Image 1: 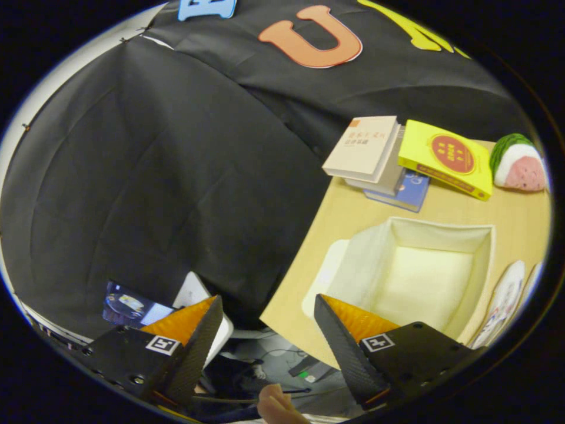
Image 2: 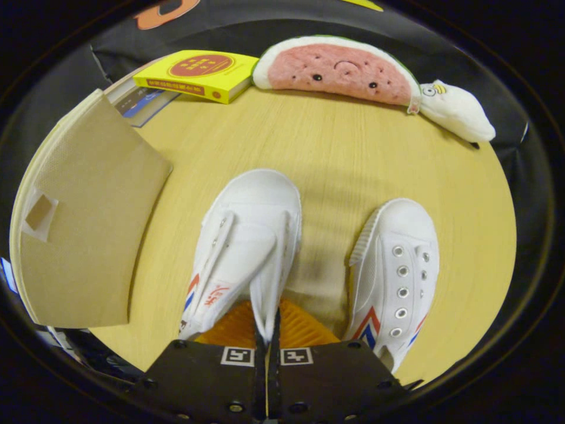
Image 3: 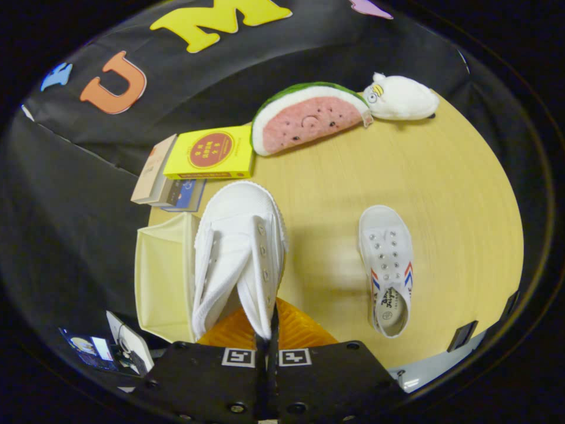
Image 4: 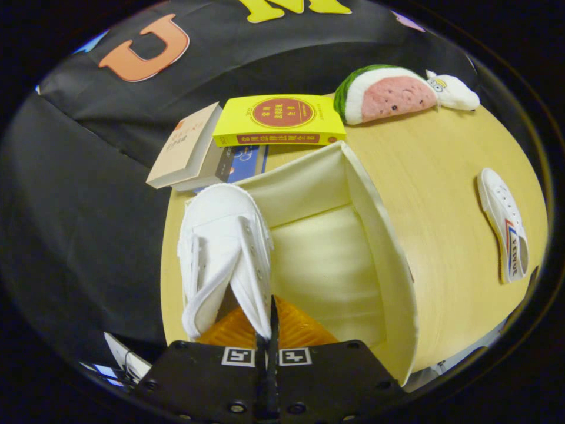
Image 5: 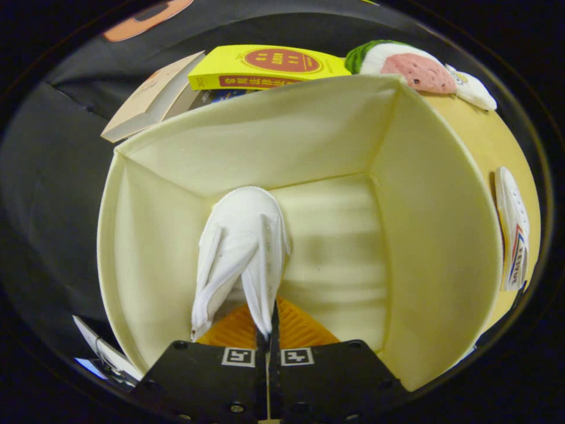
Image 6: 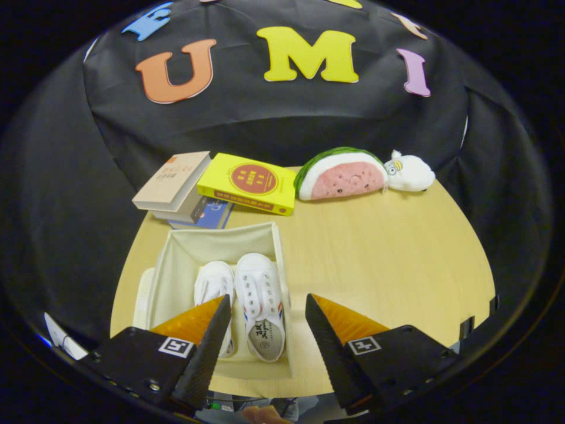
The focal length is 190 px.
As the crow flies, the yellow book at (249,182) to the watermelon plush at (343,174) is 256 mm.
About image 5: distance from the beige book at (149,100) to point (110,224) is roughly 269 mm
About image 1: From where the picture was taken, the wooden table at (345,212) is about 549 mm away.
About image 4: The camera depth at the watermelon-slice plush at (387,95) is 265 mm.
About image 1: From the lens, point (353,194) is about 567 mm away.
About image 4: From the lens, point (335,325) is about 216 mm away.
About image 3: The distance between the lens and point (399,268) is 221 mm.
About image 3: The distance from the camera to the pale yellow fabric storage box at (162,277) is 358 mm.
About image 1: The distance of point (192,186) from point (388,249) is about 714 mm.
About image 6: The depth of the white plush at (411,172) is 500 mm.
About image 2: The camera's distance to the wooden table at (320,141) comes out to 228 mm.
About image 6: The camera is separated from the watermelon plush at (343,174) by 485 mm.
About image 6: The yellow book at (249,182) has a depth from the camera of 508 mm.
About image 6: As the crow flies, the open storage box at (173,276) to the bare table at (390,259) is 460 mm.
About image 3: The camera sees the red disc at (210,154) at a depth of 465 mm.
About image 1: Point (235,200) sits 809 mm from the camera.
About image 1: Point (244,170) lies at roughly 790 mm from the camera.
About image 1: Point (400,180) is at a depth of 404 mm.
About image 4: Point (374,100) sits 283 mm from the camera.
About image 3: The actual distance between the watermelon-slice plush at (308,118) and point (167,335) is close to 574 mm.
